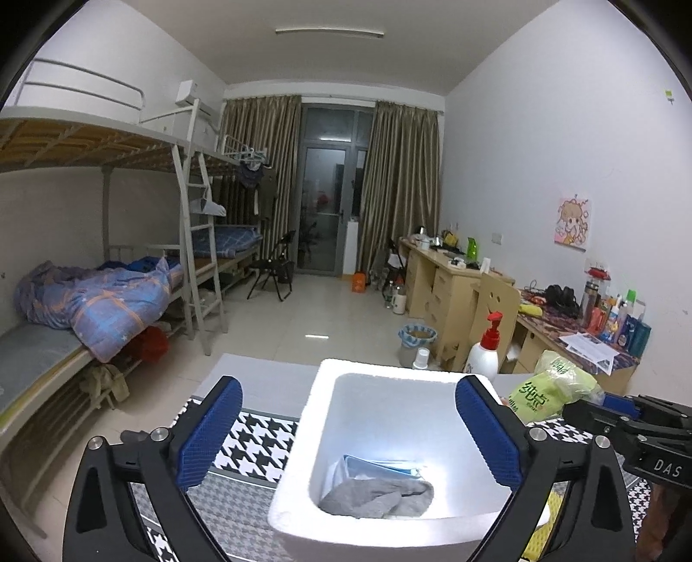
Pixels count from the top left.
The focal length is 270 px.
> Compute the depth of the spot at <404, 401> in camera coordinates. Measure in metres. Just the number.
0.25
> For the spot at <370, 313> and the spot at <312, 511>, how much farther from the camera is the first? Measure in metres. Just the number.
2.73
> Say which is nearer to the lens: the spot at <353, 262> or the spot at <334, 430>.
spot at <334, 430>
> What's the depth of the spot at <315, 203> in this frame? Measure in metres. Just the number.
3.73
